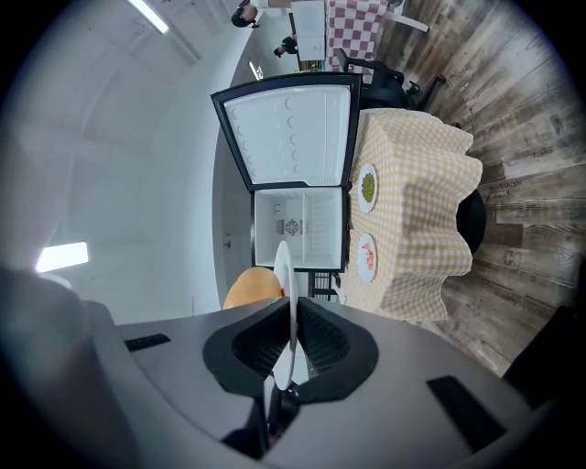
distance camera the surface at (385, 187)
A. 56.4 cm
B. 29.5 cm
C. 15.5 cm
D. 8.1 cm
B.

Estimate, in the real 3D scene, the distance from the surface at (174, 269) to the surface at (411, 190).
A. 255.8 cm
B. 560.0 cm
A.

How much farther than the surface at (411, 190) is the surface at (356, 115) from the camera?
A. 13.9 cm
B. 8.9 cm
B.

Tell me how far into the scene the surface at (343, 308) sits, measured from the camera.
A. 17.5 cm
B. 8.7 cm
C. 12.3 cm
B.

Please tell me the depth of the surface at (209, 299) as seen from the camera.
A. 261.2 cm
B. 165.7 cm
B.

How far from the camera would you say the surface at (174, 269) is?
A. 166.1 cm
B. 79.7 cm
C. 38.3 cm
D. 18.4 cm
A.

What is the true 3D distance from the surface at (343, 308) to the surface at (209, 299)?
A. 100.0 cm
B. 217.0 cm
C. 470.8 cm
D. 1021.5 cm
B.

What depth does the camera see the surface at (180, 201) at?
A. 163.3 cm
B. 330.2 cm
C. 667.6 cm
A.

